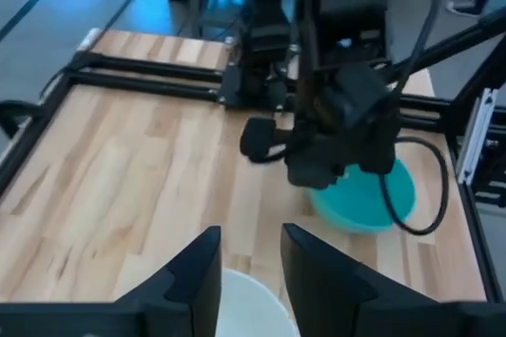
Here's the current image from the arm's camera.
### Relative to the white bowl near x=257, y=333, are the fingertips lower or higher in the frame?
higher

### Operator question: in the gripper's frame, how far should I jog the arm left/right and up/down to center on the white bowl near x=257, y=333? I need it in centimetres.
right by 2.5 cm, then down by 17.6 cm

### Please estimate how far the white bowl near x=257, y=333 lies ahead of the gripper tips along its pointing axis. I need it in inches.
5.3 in

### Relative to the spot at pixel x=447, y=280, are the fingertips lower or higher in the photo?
higher

